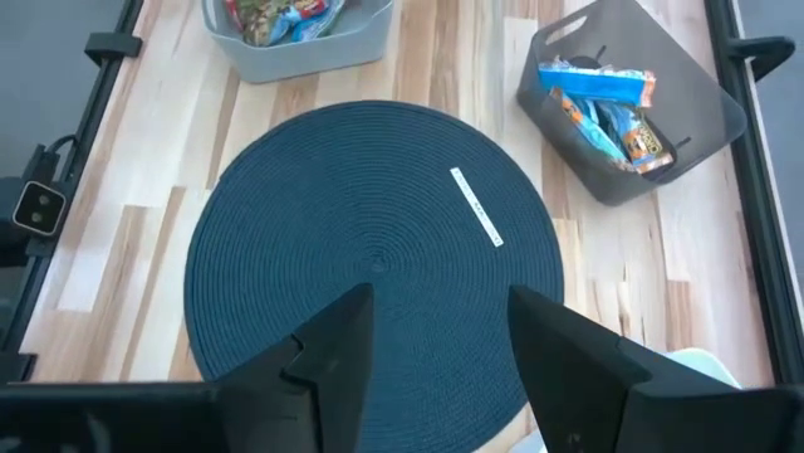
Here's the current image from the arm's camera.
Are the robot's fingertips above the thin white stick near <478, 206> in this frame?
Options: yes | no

no

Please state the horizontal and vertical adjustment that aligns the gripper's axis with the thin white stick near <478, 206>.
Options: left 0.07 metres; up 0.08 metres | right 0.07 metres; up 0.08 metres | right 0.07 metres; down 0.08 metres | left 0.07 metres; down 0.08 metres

right 0.07 metres; down 0.08 metres

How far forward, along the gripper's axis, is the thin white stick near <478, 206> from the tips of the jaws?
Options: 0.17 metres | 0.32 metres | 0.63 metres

0.32 metres

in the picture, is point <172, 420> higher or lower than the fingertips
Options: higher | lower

lower

